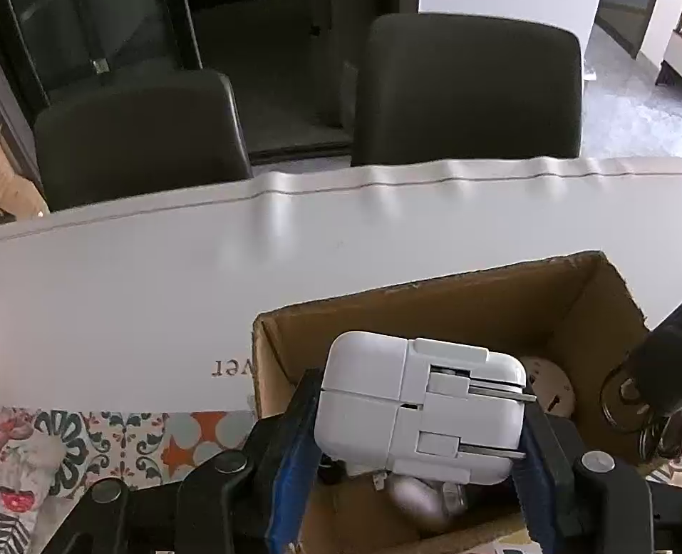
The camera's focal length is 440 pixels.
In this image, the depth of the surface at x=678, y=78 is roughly 180.2 centimeters.
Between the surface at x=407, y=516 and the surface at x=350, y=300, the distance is 18.4 centimeters.
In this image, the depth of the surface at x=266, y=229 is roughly 50.1 centimeters.
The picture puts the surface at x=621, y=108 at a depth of 182.7 centimeters.
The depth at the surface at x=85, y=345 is 43.2 centimeters.
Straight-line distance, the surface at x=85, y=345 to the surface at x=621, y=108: 242.9 centimeters.
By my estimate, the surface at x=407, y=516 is 30.4 centimeters from the camera.
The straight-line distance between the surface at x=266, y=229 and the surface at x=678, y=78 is 264.9 centimeters.
